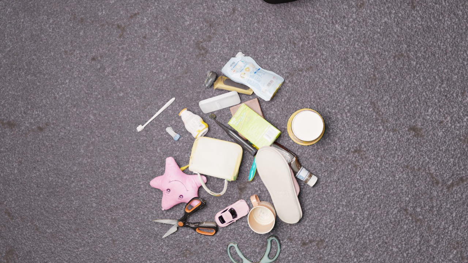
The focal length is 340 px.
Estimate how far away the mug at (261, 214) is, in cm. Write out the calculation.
Endpoints: (256, 194), (256, 233)
Real size: about 12.2 cm
Size in the image = 233 - 194 = 39 px
Depth = focal length * real size / size in the image = 340 * 12.2 / 39 = 106.4 cm
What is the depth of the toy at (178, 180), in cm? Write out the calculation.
Endpoints: (165, 158), (187, 202)
Real size: about 16.5 cm
Size in the image = sqrt((187 - 165)^2 + (202 - 158)^2) = 49 px
Depth = focal length * real size / size in the image = 340 * 16.5 / 49 = 114.5 cm
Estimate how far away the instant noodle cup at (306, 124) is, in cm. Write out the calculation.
Endpoints: (287, 126), (324, 126)
Real size: about 11.7 cm
Size in the image = 324 - 287 = 37 px
Depth = focal length * real size / size in the image = 340 * 11.7 / 37 = 107.5 cm
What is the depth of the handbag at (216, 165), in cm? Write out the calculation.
Endpoints: (223, 140), (210, 194)
Real size: about 18.2 cm
Size in the image = sqrt((223 - 210)^2 + (194 - 140)^2) = 56 px
Depth = focal length * real size / size in the image = 340 * 18.2 / 56 = 110.5 cm
